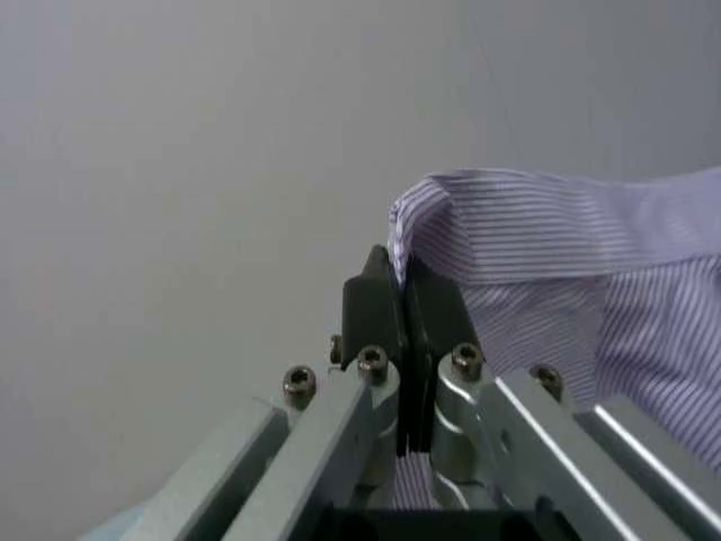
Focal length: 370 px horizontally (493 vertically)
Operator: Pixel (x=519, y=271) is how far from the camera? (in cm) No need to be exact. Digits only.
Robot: 16
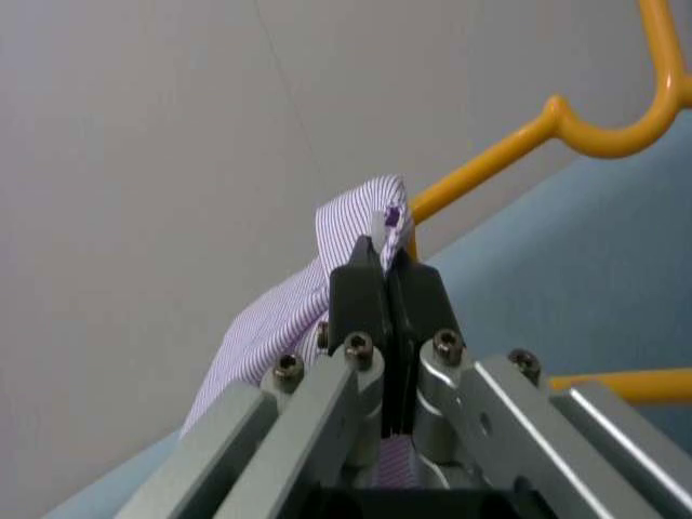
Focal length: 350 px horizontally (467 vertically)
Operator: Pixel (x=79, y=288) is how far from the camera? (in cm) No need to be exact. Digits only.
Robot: 56
